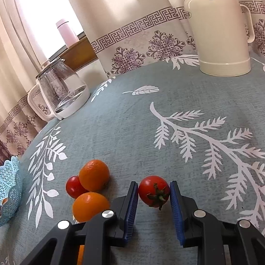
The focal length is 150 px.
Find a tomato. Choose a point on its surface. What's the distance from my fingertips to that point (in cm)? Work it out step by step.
Where the fingertips would meet: pixel (155, 188), depth ~ 12.9 cm
Tomato: pixel (153, 193), depth ~ 11.2 cm
Ahead = object depth - fingertip depth = 11.2 - 12.9 = -1.7 cm
Right of the fingertips ~ -0.1 cm
Down from the fingertips ~ 0.0 cm
Distance = sqrt(ahead**2 + right**2 + down**2) = sqrt((-1.7)**2 + (-0.1)**2 + 0.0**2) = 1.7 cm
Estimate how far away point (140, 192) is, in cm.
11.9
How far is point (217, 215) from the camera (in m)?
0.107
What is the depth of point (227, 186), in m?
0.121
